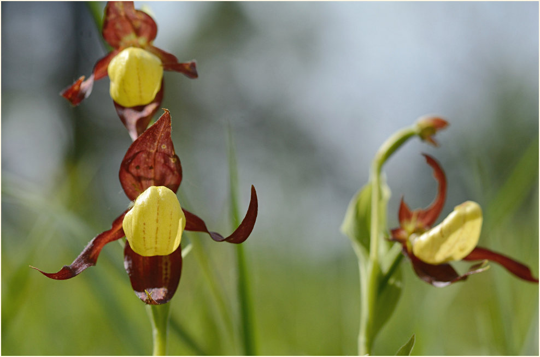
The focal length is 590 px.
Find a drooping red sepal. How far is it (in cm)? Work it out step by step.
Pixel: (88, 252)
Endpoints: (51, 278), (130, 208)
Apparent size = sqrt((130 - 51)^2 + (278 - 208)^2) = 106 px
Real size: about 3.9 cm
Distance from the camera = focal length * real size / apparent size = 590 * 3.9 / 106 = 21.7 cm
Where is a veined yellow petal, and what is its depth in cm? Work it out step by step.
Pixel: (451, 236)
Endpoints: (420, 259), (481, 213)
Apparent size = sqrt((481 - 420)^2 + (259 - 213)^2) = 76 px
Real size: about 3.5 cm
Distance from the camera = focal length * real size / apparent size = 590 * 3.5 / 76 = 27.2 cm
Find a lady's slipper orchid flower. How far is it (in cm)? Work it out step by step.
Pixel: (153, 219)
Endpoints: (135, 292), (168, 112)
Apparent size = sqrt((168 - 135)^2 + (292 - 112)^2) = 183 px
Real size: about 7.0 cm
Distance from the camera = focal length * real size / apparent size = 590 * 7.0 / 183 = 22.6 cm
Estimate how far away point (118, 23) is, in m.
0.290
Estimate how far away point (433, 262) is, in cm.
28.1
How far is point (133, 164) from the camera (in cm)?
23.1
